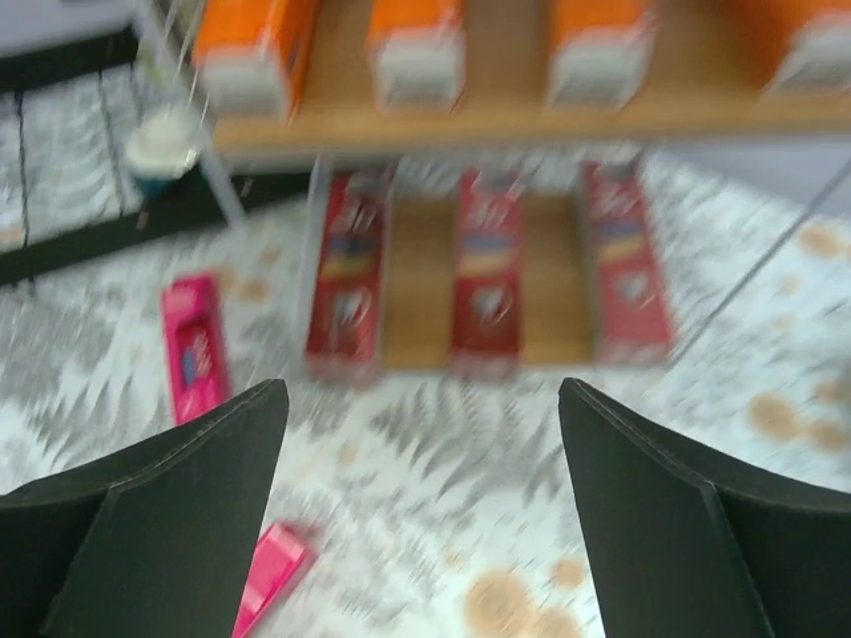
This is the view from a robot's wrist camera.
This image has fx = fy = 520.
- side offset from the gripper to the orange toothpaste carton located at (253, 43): 0.068 m left.
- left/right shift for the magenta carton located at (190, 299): 0.199 m left.
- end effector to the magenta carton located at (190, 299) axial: 0.218 m.
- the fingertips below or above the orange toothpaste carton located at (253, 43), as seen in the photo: Below.
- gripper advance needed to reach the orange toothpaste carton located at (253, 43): 0.135 m.
